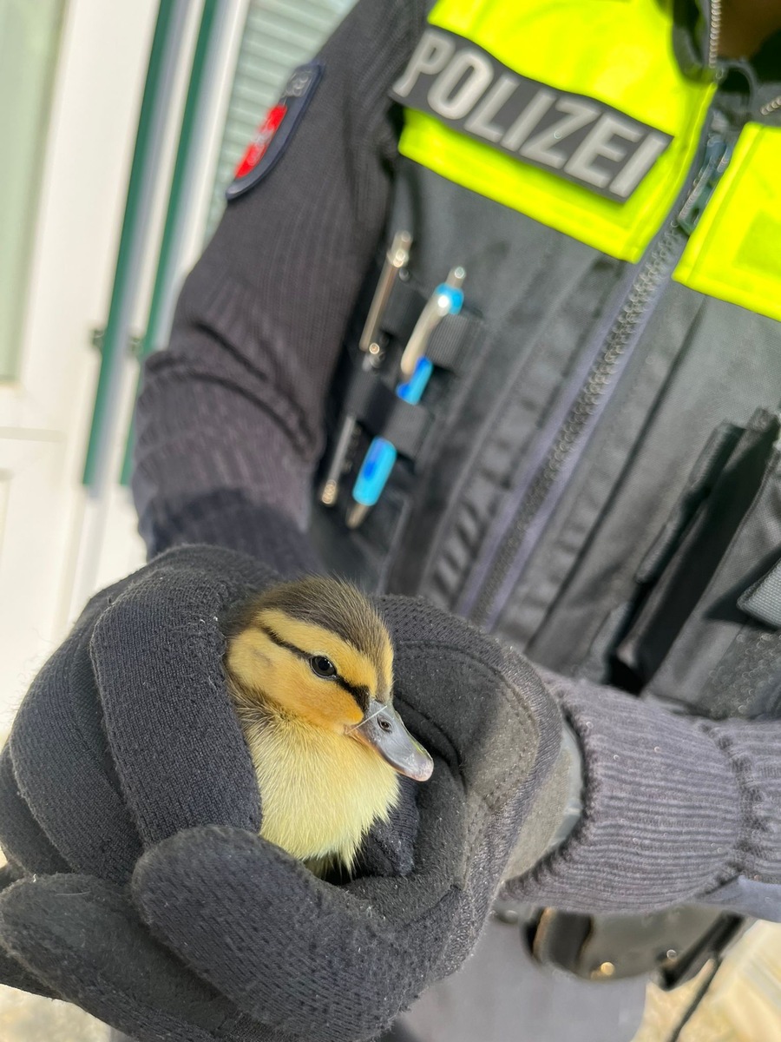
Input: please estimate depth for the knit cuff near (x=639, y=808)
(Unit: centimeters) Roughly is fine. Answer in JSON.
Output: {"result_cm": 33}
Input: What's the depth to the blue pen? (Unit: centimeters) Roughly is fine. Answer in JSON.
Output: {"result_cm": 44}
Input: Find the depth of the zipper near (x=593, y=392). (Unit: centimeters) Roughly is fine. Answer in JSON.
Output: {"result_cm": 39}
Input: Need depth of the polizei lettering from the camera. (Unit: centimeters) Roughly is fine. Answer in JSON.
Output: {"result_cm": 38}
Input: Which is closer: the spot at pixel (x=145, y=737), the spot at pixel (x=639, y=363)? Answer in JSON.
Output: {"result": "spot at pixel (x=145, y=737)"}
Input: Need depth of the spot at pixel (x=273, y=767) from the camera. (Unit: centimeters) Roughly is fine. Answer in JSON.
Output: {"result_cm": 31}
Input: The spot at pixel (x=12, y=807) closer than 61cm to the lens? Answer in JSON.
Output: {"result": true}
